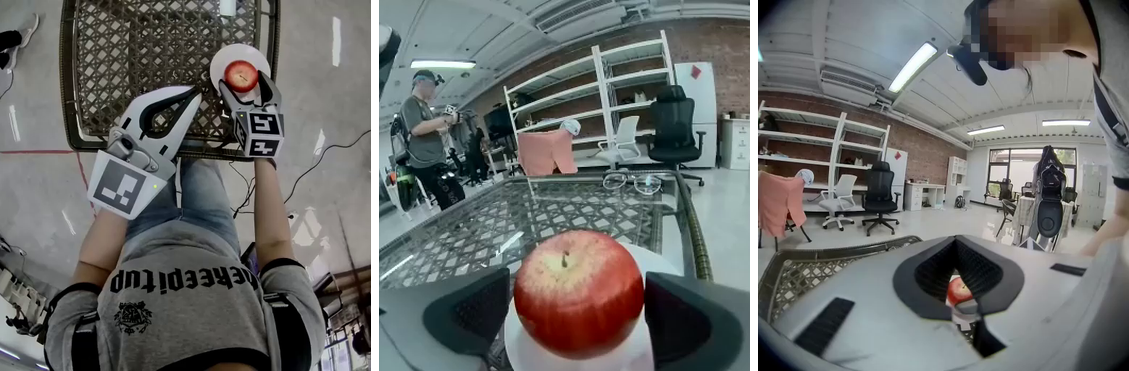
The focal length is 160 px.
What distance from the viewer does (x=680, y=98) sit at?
1.283 meters

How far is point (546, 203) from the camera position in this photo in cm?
33.5

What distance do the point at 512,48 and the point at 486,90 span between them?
1442 millimetres

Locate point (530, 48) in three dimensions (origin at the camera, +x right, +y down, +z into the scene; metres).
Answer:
(-0.693, -2.611, 2.526)

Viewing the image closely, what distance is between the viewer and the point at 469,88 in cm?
360.2

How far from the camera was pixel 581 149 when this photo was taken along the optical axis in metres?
2.925

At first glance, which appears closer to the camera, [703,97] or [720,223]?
[720,223]

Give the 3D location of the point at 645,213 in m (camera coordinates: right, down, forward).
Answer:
(0.121, 0.042, 0.221)

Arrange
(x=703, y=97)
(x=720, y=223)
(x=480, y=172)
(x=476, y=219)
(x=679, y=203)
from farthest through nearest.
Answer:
1. (x=480, y=172)
2. (x=703, y=97)
3. (x=720, y=223)
4. (x=476, y=219)
5. (x=679, y=203)

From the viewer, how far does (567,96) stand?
2.378 metres

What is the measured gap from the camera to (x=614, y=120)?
2.137 metres

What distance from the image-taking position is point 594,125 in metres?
2.584

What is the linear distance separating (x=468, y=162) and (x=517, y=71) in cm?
218.6

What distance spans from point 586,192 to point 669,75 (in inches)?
81.70

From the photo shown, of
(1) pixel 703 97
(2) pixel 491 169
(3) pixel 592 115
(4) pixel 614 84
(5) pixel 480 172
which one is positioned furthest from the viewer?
(2) pixel 491 169

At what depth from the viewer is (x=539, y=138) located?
4.421 feet

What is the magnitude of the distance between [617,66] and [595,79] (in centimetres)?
41.0

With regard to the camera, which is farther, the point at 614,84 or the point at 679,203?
the point at 614,84

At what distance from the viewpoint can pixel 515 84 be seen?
3.079 metres

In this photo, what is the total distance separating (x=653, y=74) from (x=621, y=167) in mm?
1284

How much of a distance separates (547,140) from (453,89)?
12.582ft

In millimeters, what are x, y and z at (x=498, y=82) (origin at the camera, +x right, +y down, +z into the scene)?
(-1538, -2354, 3230)

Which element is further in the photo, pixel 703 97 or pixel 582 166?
pixel 582 166
